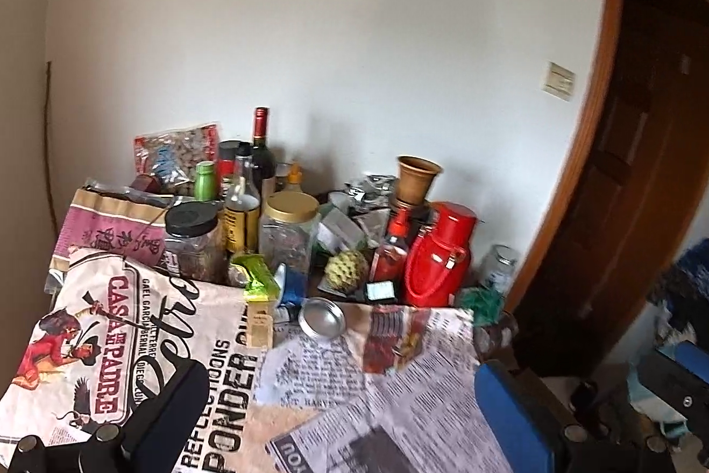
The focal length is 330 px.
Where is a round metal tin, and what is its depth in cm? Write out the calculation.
Position in the image: (323, 318)
Edge pixels: (298, 318), (345, 318)
Apparent size = 345 - 298 = 47 px
True size ≈ 7.8 cm
Depth = focal length * true size / apparent size = 330 * 7.8 / 47 = 54.8 cm
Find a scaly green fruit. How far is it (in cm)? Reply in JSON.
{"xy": [347, 269], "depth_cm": 58.9}
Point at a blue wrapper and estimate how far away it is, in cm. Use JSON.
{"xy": [293, 285], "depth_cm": 52.7}
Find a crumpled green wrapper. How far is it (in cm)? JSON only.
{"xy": [258, 277], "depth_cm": 52.1}
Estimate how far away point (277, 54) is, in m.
0.623
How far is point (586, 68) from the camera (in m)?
0.570
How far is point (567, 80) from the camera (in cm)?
60.3
